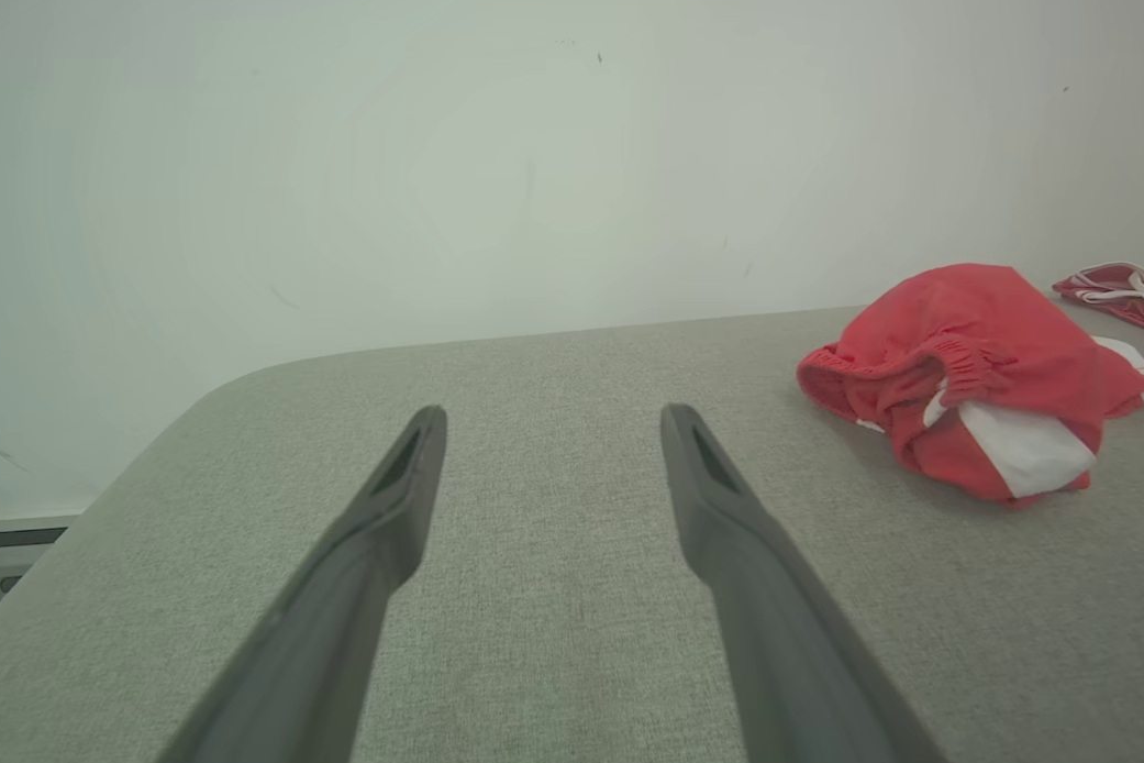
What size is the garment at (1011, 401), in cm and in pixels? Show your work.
Real size ~ 14.0 cm
Endpoints: (873, 303), (1094, 460)
Apparent size = sqrt((1094 - 873)**2 + (460 - 303)**2) = 271 px
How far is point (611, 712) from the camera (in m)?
0.203
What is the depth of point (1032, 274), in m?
0.704
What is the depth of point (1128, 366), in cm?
32.2
